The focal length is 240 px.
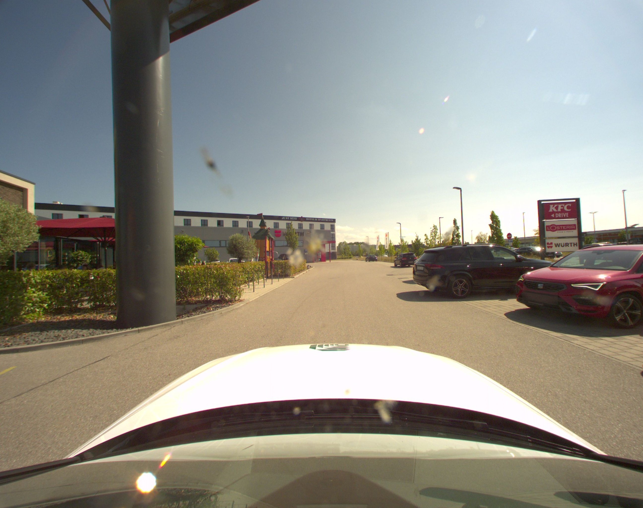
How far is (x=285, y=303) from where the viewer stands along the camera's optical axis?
7.46 m

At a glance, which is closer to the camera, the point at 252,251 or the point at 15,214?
the point at 15,214

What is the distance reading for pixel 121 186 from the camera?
18.6 feet

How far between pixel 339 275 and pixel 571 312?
1294 centimetres

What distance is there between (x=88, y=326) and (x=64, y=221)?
605cm

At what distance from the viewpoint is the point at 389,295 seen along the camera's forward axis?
343 inches

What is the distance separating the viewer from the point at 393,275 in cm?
1615

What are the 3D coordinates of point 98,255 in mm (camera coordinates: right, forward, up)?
(-14138, 14980, -167)

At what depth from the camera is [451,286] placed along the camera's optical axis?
791 cm

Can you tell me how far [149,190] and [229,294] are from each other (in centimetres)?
345

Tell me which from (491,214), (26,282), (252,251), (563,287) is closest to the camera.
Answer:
(563,287)

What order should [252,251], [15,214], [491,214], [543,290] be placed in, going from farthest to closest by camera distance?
[491,214] > [252,251] > [15,214] > [543,290]

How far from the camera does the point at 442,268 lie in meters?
8.05

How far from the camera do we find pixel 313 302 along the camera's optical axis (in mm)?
7484

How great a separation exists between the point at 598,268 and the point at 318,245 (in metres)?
49.5

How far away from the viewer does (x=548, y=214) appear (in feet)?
51.0

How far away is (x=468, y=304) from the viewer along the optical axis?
6863mm

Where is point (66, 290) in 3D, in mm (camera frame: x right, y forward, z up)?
(-7291, 6764, -1044)

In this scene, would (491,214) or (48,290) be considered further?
(491,214)

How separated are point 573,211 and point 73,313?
81.1 feet

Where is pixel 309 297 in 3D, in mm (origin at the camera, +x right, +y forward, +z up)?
(-560, 8338, -1540)

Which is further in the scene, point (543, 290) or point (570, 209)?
point (570, 209)

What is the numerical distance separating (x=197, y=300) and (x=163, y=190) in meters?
3.44
